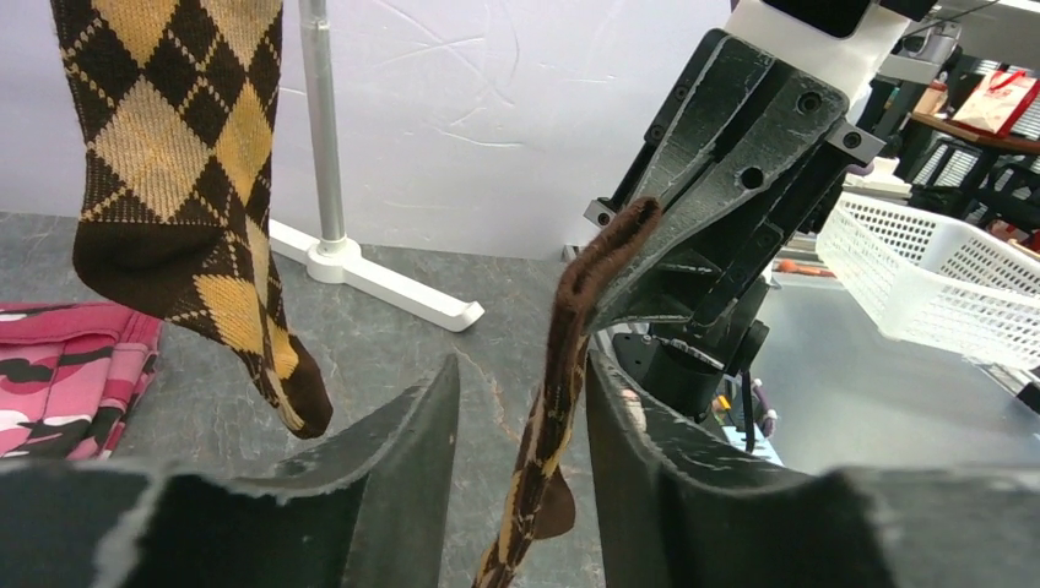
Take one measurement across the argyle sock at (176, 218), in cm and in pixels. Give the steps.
Actual span: about 7.7 cm
Edge pixels: (77, 231), (267, 208)
Apparent span = sqrt((267 - 77)^2 + (231 - 208)^2) = 191 px
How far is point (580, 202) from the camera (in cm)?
71.7
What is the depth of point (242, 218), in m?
0.239
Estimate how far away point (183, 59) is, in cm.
19.1
